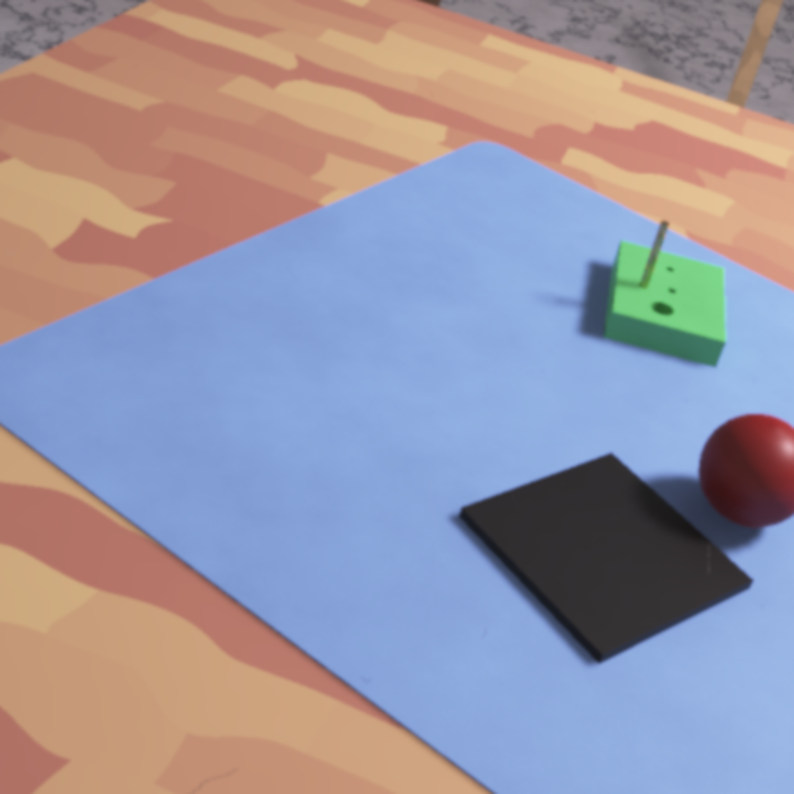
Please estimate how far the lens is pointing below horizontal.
36 degrees
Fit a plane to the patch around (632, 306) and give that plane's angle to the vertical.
89 degrees
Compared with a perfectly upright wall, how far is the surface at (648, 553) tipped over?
90 degrees
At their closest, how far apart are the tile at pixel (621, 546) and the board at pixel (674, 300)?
89 mm
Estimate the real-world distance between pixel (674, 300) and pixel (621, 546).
166 mm
